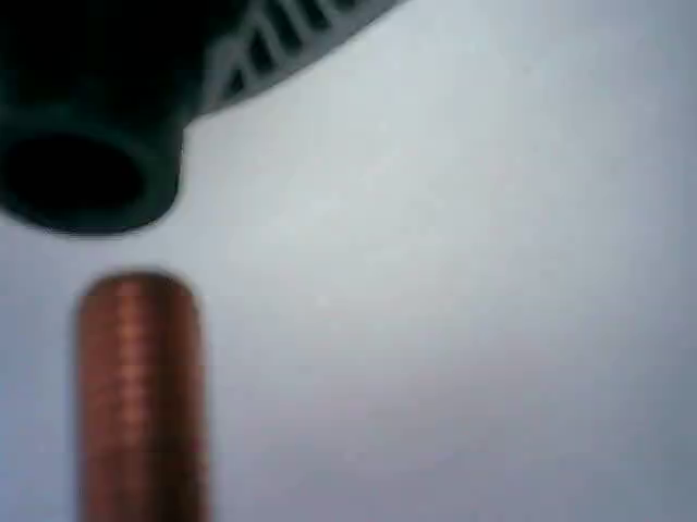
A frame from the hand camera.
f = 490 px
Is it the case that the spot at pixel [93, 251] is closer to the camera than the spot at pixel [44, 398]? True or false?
false
